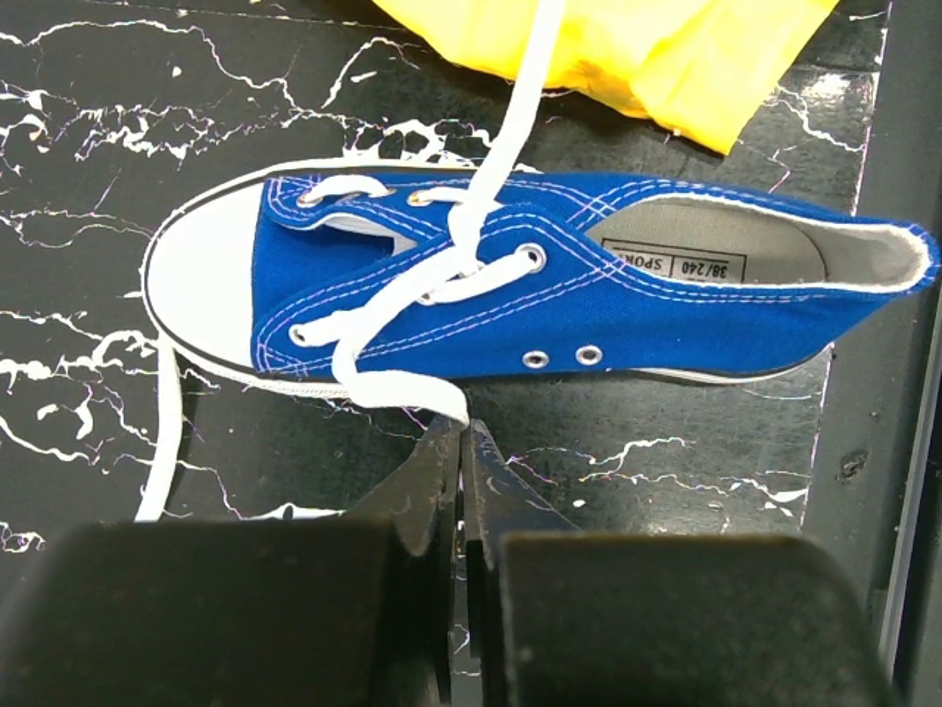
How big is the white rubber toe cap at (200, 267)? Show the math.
True size ~ 5.6 cm
Edges: (195, 350), (205, 200)
Size in the image = sqrt((205 - 195)**2 + (350 - 200)**2) = 150 px
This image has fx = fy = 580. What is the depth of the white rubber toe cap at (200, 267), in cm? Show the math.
Distance from the camera = focal length * true size / size in the image = 580 * 5.6 / 150 = 21.7 cm
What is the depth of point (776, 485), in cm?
21.2
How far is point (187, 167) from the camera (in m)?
0.255
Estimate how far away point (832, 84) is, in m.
0.213
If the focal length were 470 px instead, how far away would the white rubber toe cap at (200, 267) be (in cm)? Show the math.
Distance from the camera = focal length * true size / size in the image = 470 * 5.6 / 150 = 17.5 cm
